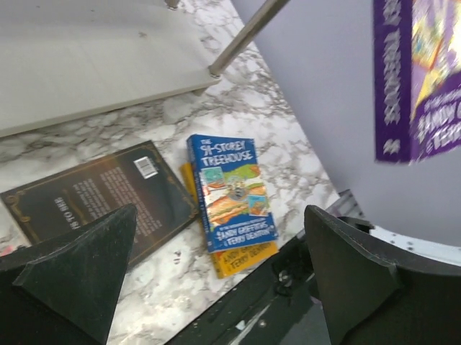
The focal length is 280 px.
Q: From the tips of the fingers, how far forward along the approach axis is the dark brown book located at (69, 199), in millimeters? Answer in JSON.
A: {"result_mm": 111}
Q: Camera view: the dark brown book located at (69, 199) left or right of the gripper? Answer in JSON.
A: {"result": "left"}
